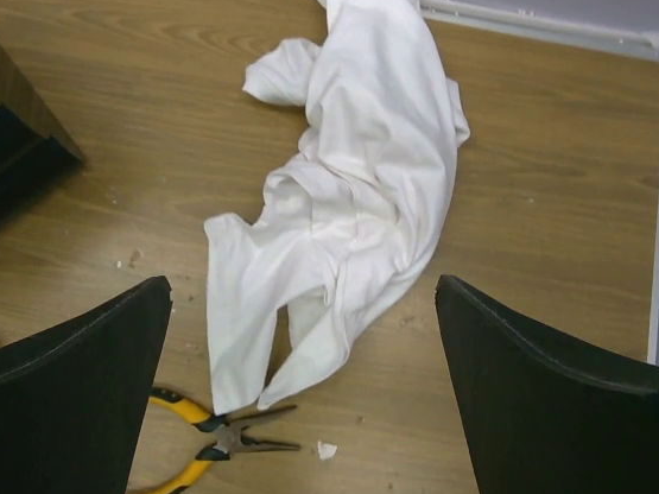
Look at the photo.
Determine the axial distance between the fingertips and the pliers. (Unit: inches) 1.5 inches
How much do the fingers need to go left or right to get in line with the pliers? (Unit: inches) left by 2.7 inches
